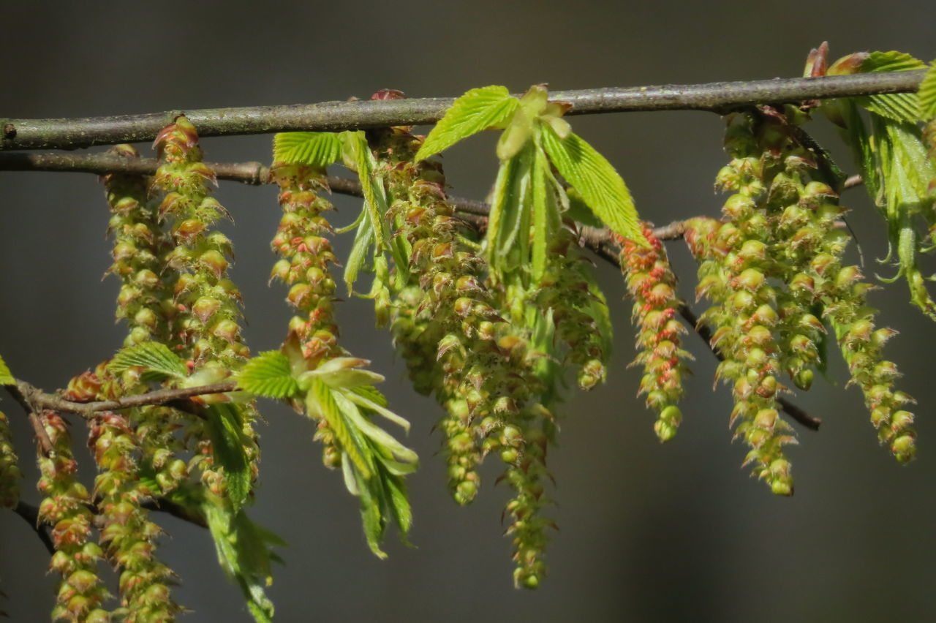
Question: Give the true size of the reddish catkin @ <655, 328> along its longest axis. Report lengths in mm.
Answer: 25

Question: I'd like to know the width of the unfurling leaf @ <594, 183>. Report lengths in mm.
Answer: 5

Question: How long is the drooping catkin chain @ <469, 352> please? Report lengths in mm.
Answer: 54

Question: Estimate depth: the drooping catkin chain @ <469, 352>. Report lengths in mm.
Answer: 157

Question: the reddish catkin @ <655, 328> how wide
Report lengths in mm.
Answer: 5

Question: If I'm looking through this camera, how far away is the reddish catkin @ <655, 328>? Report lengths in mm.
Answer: 163

